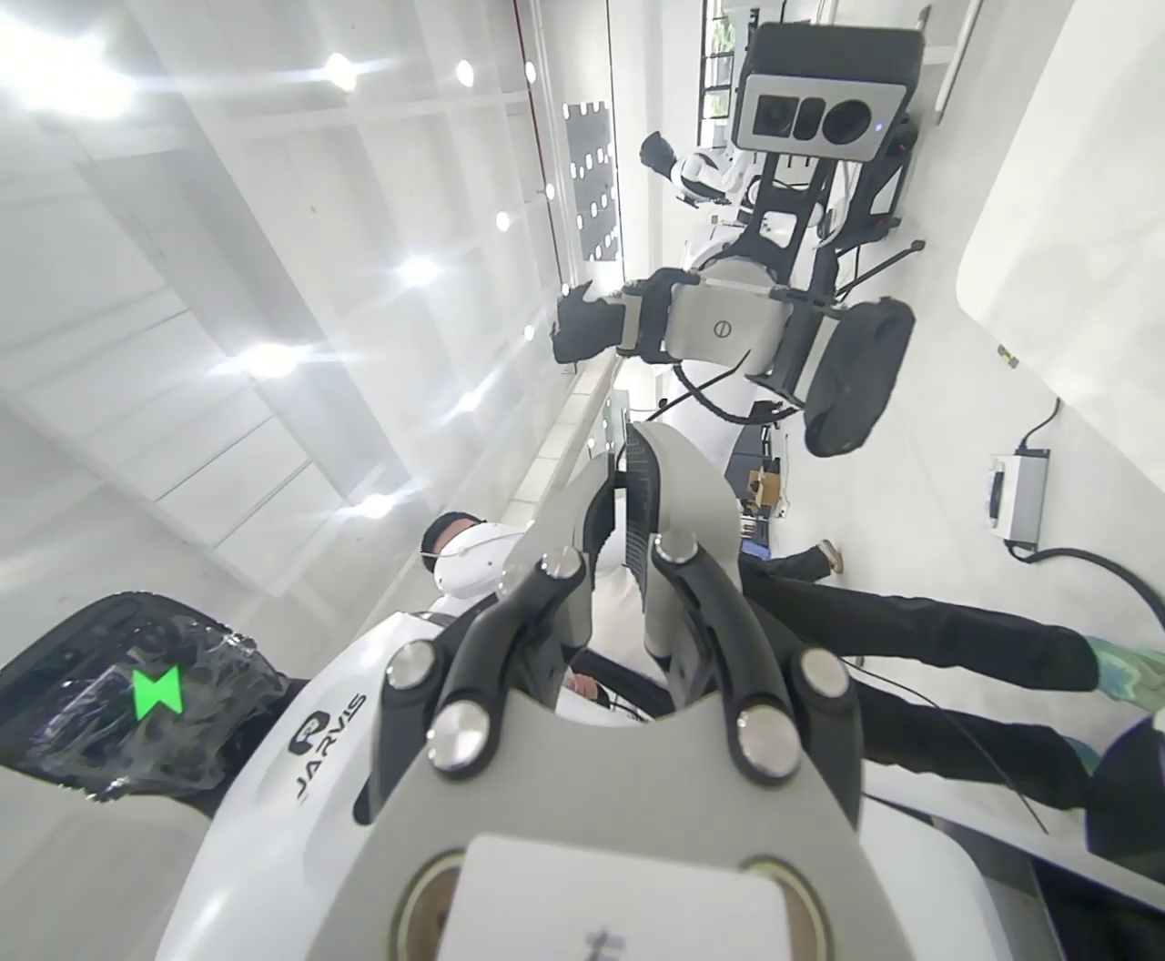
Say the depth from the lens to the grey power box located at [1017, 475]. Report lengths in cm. 116.1 centimetres
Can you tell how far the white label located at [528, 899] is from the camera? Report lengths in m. 0.047 metres
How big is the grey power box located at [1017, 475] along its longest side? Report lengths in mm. 253 millimetres
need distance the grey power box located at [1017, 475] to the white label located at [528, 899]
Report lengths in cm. 160.5 centimetres
